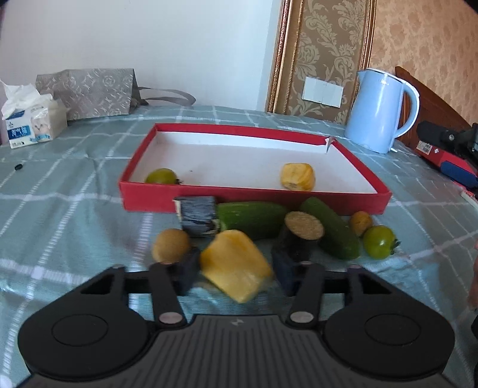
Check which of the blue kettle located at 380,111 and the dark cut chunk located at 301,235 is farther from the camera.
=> The blue kettle lies farther out.
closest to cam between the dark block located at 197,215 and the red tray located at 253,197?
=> The dark block is in front.
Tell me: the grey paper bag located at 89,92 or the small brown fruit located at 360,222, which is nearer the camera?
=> That's the small brown fruit.
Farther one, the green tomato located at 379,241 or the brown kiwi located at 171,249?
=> My answer is the green tomato.
